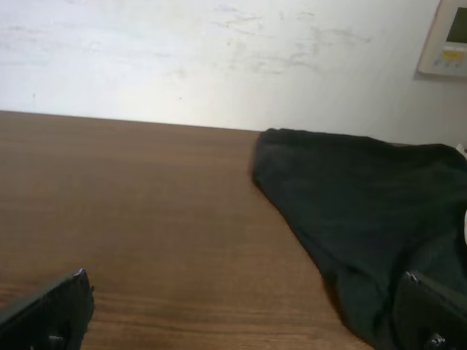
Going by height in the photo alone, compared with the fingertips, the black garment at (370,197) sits higher.
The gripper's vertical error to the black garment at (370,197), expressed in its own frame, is 146 millimetres down.
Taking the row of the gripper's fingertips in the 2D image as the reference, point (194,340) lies below it.
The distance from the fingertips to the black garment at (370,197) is 381 millimetres.
